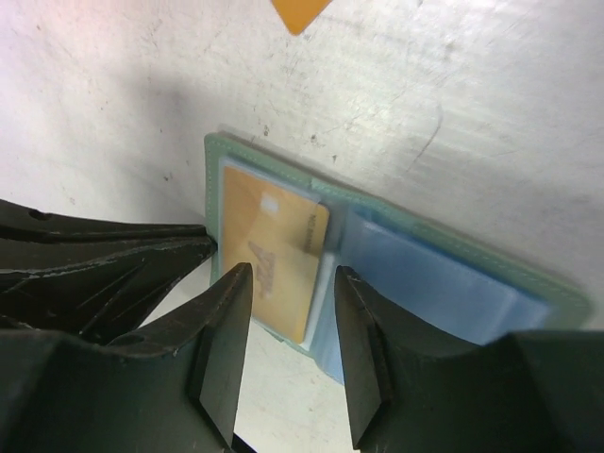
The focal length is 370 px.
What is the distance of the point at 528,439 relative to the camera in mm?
32

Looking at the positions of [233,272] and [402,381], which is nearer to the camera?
[402,381]

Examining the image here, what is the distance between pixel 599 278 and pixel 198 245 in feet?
0.548

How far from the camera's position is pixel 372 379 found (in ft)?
0.251

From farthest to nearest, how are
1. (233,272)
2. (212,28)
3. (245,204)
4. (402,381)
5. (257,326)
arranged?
(257,326) > (245,204) > (212,28) > (233,272) > (402,381)

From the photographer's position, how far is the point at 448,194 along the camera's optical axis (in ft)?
0.410

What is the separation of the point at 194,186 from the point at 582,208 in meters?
0.169

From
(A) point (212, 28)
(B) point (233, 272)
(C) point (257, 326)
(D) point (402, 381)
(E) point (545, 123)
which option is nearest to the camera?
(D) point (402, 381)

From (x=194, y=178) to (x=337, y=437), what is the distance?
17.6 cm

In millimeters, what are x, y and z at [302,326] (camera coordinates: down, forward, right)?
(52, 190, 1)

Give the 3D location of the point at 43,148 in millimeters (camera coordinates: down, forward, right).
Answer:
(-61, 294, -205)

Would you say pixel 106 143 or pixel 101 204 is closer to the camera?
pixel 106 143

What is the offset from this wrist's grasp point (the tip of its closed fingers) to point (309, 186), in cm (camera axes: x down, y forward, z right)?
(-3.5, 0.5, 0.7)

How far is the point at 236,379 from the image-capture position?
0.113m

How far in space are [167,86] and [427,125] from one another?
0.128 metres

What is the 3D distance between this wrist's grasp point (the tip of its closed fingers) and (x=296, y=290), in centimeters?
3.3

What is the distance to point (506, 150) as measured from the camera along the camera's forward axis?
110 mm

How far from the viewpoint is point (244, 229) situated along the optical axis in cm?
18.3

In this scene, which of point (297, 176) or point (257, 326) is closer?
point (297, 176)

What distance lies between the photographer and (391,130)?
127mm

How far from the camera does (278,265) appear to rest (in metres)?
0.179

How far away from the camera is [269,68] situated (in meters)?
0.144

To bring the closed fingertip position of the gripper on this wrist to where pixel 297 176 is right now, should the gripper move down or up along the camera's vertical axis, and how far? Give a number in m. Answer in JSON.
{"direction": "up", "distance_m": 0.039}

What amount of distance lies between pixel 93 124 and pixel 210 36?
0.125 meters

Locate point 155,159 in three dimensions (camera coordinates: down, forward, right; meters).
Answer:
(-0.038, 0.213, -0.083)

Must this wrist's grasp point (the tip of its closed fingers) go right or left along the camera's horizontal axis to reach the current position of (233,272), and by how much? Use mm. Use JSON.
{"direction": "left", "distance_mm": 20}

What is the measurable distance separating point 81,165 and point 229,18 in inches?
7.25
